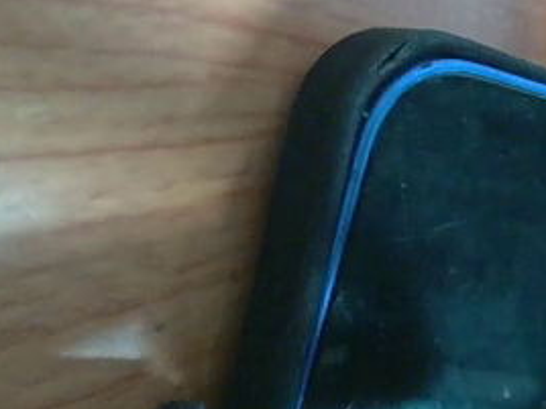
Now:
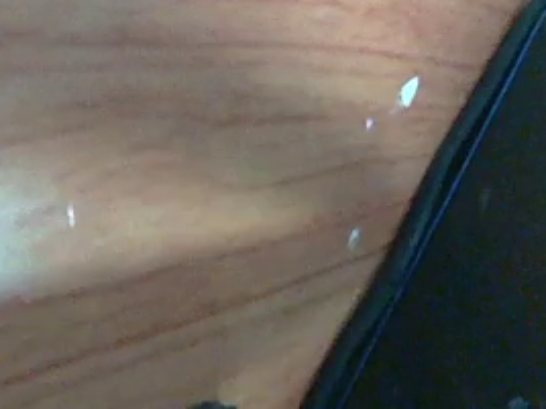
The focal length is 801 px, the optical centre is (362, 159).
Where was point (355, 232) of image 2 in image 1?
out of view
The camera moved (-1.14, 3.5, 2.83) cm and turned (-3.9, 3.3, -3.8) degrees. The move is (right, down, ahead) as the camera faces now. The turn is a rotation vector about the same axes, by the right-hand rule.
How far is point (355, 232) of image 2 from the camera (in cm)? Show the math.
Same point in image 1: out of view, so can't triangulate
Depth ≈ 11.1 cm
